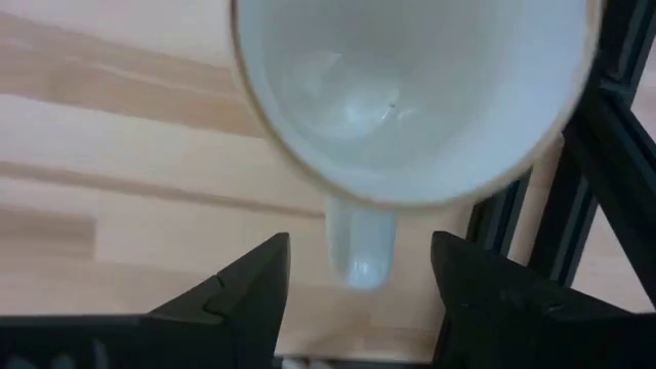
- the black frame rail located at <605, 175> distance to camera: 5.6 inches.
- viewer distance to the point at <551, 82>: 3.7 inches.
- depth at the point at <252, 209>: 8.1 inches.
- the point at <22, 172> depth value: 7.2 inches.
